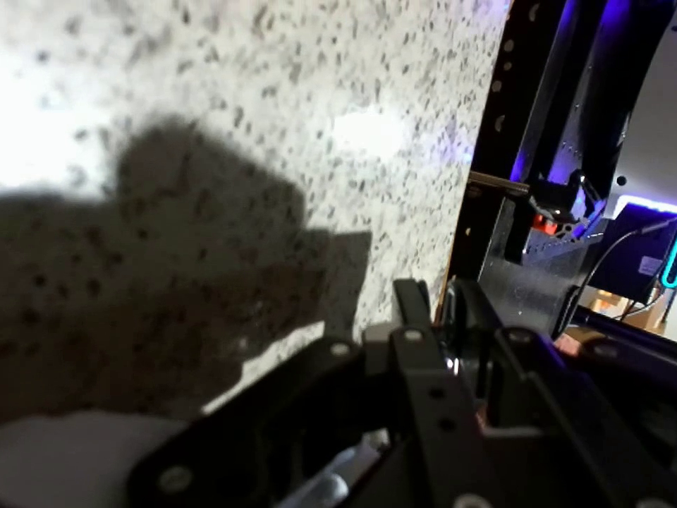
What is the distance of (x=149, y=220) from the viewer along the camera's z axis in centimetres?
9.7

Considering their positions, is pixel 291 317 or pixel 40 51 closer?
pixel 40 51

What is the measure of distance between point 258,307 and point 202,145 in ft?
0.159

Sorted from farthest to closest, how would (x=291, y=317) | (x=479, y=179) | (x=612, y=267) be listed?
1. (x=612, y=267)
2. (x=479, y=179)
3. (x=291, y=317)

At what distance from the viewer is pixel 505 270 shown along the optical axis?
15.25 inches

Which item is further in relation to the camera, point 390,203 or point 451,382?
point 390,203

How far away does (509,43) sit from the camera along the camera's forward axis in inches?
13.23

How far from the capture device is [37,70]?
73 mm

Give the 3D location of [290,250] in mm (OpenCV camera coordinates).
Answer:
(-13, -1, 138)

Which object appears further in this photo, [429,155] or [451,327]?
[429,155]

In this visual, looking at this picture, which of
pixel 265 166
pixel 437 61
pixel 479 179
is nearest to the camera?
pixel 265 166

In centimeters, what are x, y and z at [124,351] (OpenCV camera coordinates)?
(-4.2, 1.9, 10.2)

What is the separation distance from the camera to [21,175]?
7.5 cm

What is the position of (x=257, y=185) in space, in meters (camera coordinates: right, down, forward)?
(-0.018, -0.016, 0.119)

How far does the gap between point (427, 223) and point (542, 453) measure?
0.424 feet

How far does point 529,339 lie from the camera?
0.127 metres

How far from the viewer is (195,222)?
10.7 cm

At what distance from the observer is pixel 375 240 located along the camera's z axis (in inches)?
6.98

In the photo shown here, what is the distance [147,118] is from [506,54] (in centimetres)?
29.8

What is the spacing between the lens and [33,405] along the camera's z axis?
3.52 inches

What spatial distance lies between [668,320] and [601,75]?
306.4 cm

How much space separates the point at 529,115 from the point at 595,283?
0.592m

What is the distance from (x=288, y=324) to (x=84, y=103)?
8.5 cm
